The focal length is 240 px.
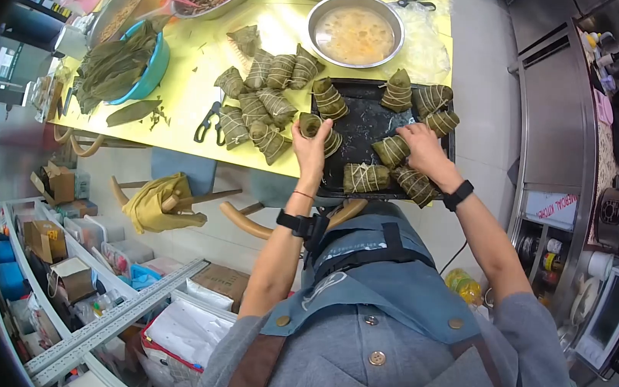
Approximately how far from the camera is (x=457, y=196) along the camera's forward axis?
1.068ft

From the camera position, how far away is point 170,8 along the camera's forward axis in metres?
0.481

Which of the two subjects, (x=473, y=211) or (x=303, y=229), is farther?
(x=303, y=229)

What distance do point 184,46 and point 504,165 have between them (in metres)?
1.845

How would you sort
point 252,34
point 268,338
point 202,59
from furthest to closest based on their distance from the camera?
point 202,59, point 252,34, point 268,338

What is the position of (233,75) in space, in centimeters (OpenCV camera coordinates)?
(-19.2, -28.7, 50.9)

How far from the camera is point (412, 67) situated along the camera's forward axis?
480 millimetres

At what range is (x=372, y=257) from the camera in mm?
365

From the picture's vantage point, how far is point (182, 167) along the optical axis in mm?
931

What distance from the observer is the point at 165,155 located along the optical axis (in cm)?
88.7

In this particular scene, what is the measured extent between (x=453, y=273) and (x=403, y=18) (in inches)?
55.14

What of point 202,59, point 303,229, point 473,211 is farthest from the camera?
point 202,59

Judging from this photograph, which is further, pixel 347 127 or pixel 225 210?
pixel 225 210

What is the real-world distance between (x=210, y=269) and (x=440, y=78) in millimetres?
1548

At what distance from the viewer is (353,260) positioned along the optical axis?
369 mm

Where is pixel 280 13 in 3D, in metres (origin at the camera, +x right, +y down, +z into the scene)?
(-0.094, -0.515, 0.529)

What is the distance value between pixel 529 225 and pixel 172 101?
1793 millimetres

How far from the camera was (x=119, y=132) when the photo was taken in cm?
63.4

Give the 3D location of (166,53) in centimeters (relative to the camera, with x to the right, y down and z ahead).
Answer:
(-46.3, -42.9, 54.0)

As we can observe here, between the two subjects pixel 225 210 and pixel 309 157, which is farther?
pixel 225 210

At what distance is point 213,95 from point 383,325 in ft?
2.101

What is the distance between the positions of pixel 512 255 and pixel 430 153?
226 mm

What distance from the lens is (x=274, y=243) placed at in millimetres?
367
